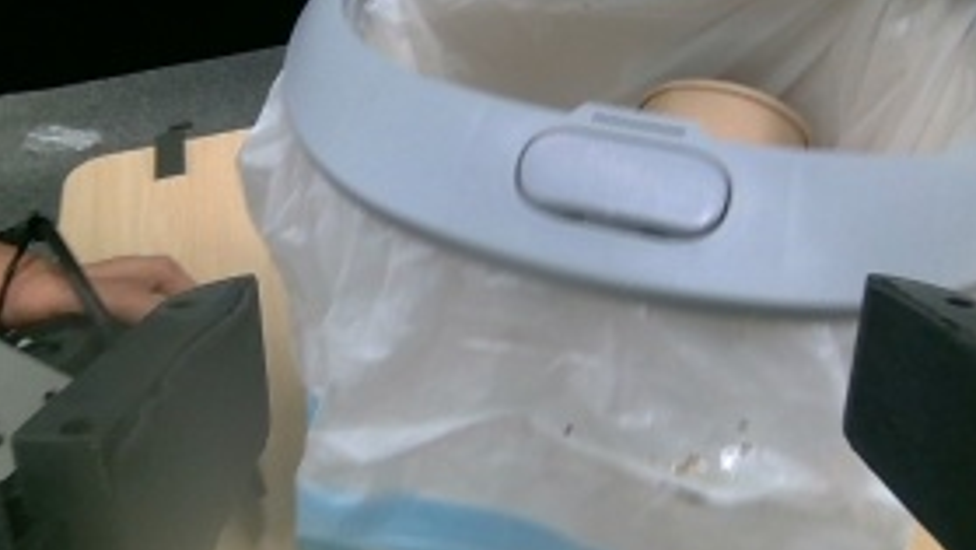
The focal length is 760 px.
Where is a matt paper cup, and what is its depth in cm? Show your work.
Pixel: (722, 113)
Edges: (649, 98), (805, 124)
Span in the image = √((805 - 649)² + (124 - 98)²) = 158 px
Real span ≈ 6.1 cm
Distance = focal length × real span / span in the image = 760 × 6.1 / 158 = 29.3 cm
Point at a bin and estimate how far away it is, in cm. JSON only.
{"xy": [676, 225], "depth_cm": 14.3}
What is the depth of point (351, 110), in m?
0.17
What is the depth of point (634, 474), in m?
0.16
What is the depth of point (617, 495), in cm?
16.9
